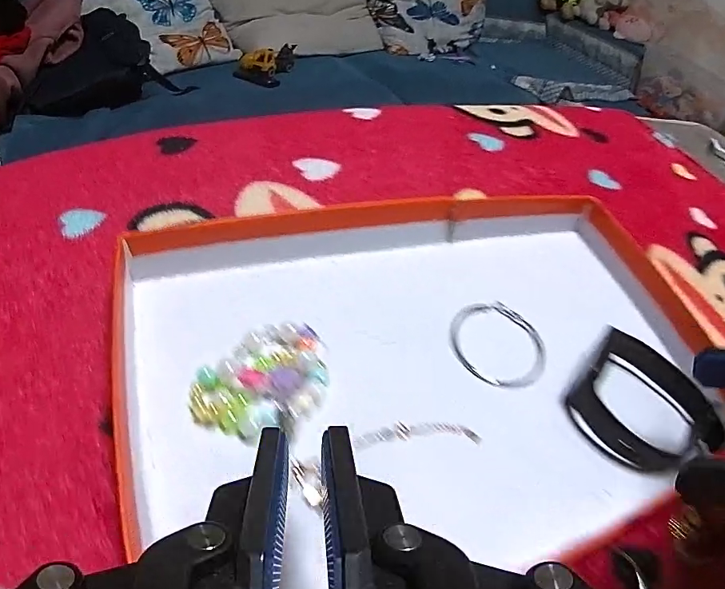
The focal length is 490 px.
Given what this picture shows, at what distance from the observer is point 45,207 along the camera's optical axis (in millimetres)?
276

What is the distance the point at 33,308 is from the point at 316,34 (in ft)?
5.039

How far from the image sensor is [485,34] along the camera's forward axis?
1.892 m

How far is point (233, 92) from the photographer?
1.201 metres

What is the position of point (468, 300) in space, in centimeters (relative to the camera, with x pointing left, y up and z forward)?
(-5.7, -0.3, 25.8)

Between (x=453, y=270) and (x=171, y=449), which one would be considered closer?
(x=171, y=449)

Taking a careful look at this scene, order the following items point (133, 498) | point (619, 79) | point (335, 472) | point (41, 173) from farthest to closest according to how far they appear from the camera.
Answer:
point (619, 79), point (41, 173), point (133, 498), point (335, 472)

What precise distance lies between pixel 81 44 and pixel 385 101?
85.4cm

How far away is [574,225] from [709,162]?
40.7 centimetres

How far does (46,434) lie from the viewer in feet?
0.559

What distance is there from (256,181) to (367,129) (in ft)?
0.396

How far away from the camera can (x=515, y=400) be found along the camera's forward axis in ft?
0.713

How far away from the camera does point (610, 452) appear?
0.204 metres

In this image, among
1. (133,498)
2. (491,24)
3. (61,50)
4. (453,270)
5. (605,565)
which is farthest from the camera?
(491,24)

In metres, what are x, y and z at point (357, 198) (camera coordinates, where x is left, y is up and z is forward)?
(0.003, 0.062, 0.314)

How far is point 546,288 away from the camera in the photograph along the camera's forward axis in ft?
0.908

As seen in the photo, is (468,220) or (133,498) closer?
(133,498)

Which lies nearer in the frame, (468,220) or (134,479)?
(134,479)

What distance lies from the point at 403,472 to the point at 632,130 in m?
0.529

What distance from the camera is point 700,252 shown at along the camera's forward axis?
0.343 meters

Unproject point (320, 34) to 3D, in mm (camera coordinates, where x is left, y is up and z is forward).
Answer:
(122, 873, 1484)

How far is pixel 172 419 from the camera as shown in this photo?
18.3cm

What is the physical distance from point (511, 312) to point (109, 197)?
0.845 ft
